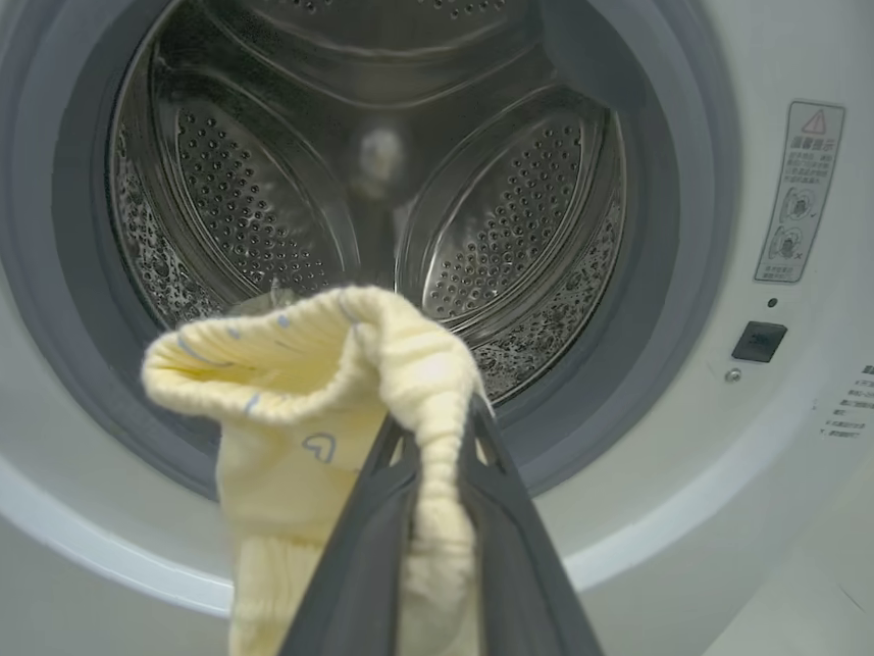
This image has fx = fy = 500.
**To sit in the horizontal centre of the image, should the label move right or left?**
Left

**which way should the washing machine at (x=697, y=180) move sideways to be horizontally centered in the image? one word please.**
Left

